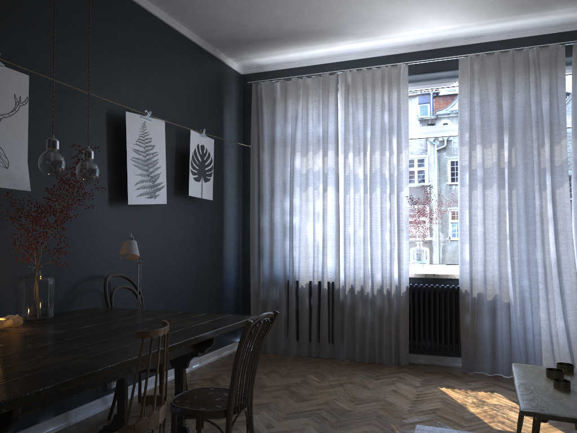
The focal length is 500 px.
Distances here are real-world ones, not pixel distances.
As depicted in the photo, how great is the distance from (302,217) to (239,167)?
0.96m

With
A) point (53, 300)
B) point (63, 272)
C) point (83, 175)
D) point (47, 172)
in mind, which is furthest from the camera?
point (63, 272)

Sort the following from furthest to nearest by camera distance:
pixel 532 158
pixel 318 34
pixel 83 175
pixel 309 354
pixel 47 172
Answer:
pixel 309 354 → pixel 318 34 → pixel 532 158 → pixel 83 175 → pixel 47 172

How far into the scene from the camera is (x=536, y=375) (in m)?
2.24

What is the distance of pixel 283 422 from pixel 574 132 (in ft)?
10.7

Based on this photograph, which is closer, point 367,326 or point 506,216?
point 506,216

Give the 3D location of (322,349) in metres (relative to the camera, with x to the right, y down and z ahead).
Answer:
(0.32, 1.21, 4.83)

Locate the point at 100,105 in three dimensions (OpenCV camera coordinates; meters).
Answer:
(-1.29, -0.81, 3.42)

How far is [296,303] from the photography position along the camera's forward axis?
16.4 feet

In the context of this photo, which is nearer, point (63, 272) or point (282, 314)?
point (63, 272)

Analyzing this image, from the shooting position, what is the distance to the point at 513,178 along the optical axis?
13.9 feet

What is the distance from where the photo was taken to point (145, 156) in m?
3.73

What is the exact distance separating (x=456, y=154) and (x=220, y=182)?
7.59 ft

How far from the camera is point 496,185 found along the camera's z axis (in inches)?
170

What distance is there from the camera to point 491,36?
4503 millimetres

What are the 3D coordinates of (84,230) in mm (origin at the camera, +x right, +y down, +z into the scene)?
(-1337, 38, 3279)

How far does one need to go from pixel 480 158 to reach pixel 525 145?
0.36 meters

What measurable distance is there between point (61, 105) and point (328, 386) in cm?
277

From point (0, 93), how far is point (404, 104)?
10.8 feet

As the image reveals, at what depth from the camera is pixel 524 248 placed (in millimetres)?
4218

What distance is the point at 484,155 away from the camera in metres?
4.32

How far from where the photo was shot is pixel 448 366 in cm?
453
